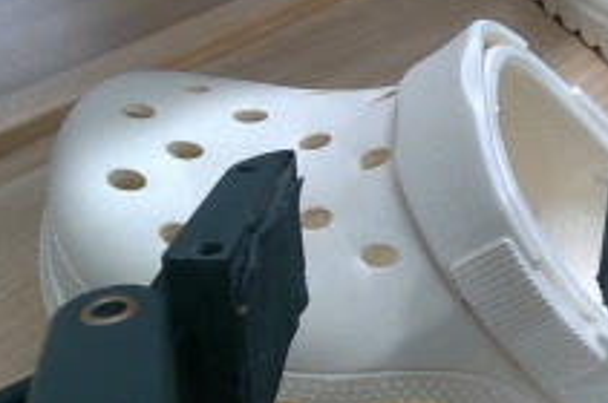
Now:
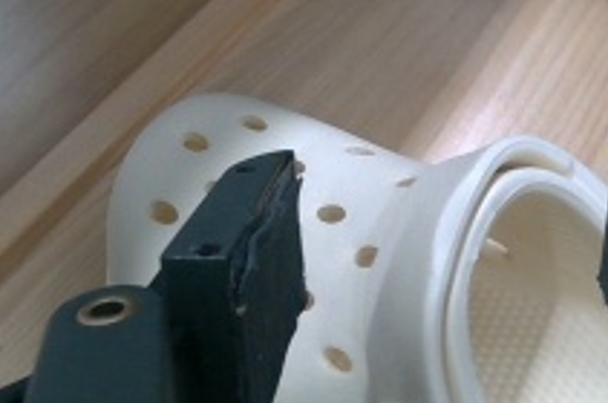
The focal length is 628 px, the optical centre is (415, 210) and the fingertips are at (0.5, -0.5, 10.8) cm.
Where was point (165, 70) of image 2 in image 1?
[192, 36]
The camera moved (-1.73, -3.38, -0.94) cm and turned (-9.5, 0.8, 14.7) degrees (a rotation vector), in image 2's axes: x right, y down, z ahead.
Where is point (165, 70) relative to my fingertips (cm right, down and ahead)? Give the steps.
In image 1: (192, 36)
Lens distortion: small
Without the rotation = (192, 36) rotated by (9.5, -0.8, -14.7) degrees = (117, -13)
Shift in y = -13 - 70 = -83 px
Pixels from centre = -13 - 210 = -223 px
Depth = (focal length · move down - pixels from centre · move ahead) / shift = (628 · (-3.38) - (-223) · (-0.94)) / (-83) = (-2122.64 - 209.62) / (-83) = -2332.26 / (-83) = 28.1 cm
Right of the camera = (x - centre x) · depth / focal length = (165 - 415) · 28.1 / 628 = -11.2 cm
Down from the camera = (y - centre y) · depth / focal length = (70 - 210) · 28.1 / 628 = -6.3 cm
Offset = (right, down, depth) - fingertips = (-11.2, -6.3, 28.1) - (0.5, -0.5, 10.8) = (-11.7, -5.8, 17.3) cm
If I closed now, would that point be between the fingertips? no
